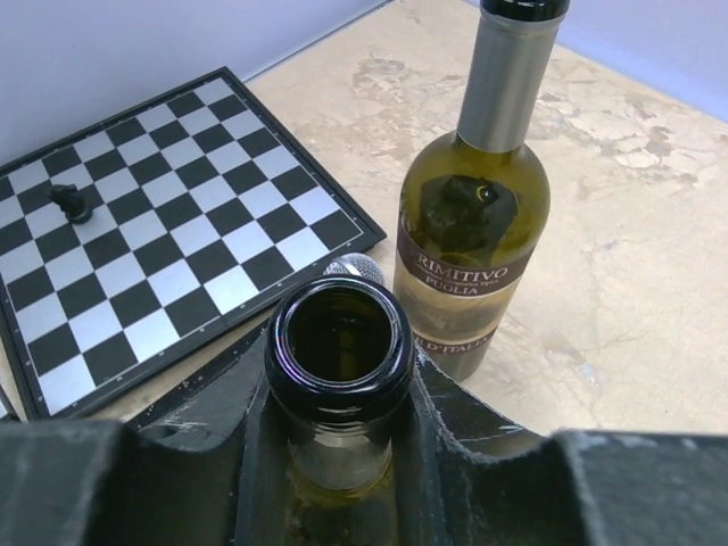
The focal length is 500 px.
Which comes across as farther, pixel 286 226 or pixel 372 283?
pixel 286 226

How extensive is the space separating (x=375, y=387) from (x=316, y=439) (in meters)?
0.021

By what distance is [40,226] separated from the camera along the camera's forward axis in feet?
1.486

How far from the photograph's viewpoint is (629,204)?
485 millimetres

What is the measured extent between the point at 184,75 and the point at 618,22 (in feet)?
1.725

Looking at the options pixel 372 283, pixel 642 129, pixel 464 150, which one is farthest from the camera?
pixel 642 129

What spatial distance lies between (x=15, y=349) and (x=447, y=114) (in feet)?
1.574

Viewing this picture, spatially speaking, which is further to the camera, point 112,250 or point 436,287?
point 112,250

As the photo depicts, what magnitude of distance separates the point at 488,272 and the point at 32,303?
1.246 feet

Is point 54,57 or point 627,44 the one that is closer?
point 54,57

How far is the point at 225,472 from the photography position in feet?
0.198

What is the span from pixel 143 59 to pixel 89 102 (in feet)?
0.255

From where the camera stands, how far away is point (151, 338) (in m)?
0.385

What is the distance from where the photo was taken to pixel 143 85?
564mm

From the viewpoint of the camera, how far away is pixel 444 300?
268 mm

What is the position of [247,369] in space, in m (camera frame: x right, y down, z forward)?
(-0.024, 0.020, 0.101)

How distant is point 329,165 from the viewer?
52.0 centimetres

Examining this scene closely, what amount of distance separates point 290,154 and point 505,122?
1.099 feet

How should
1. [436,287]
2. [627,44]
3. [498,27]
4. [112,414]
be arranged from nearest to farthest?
1. [498,27]
2. [436,287]
3. [112,414]
4. [627,44]

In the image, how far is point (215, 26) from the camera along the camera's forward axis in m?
0.586

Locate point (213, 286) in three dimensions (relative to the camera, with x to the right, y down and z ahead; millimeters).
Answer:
(-127, 11, 413)

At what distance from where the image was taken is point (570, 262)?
0.449 metres

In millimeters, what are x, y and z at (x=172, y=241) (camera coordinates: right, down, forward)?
(-173, -28, 440)
